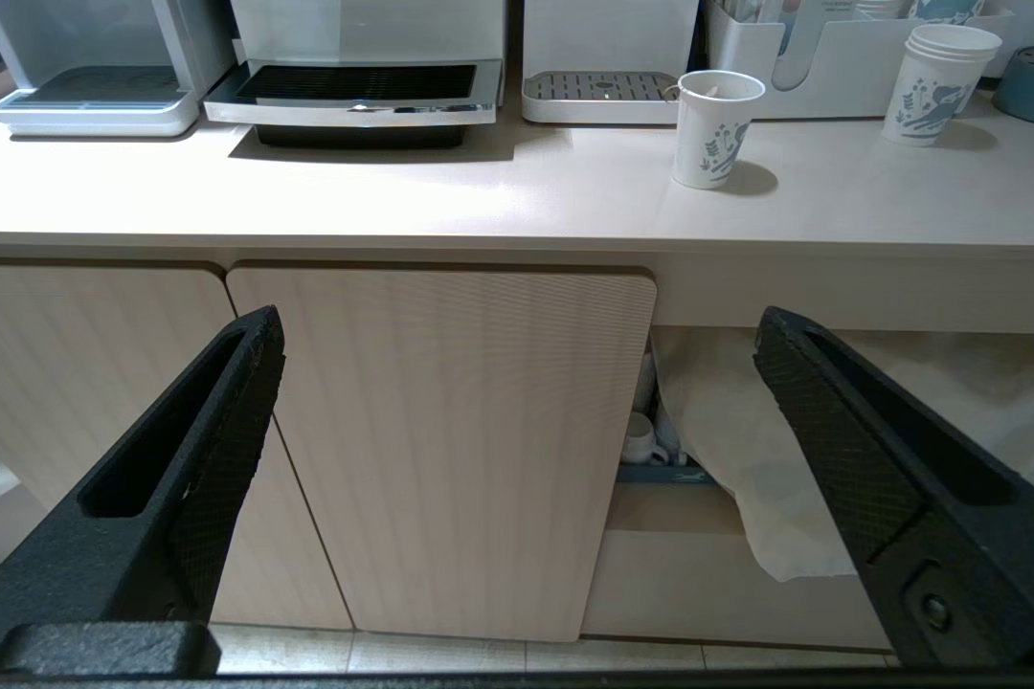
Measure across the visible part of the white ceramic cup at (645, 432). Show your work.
True size: about 6.9 cm
Opposite edges: (645, 416), (645, 463)
Apparent size = 463 - 416 = 47 px
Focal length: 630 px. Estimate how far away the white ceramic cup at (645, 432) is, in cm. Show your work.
Distance from the camera = focal length * true size / apparent size = 630 * 6.9 / 47 = 92.5 cm
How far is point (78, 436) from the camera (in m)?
0.792
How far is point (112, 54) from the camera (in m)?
0.800
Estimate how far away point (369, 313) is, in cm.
61.5
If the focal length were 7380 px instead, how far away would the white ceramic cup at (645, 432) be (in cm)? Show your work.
Distance from the camera = focal length * true size / apparent size = 7380 * 6.9 / 47 = 1083.4 cm
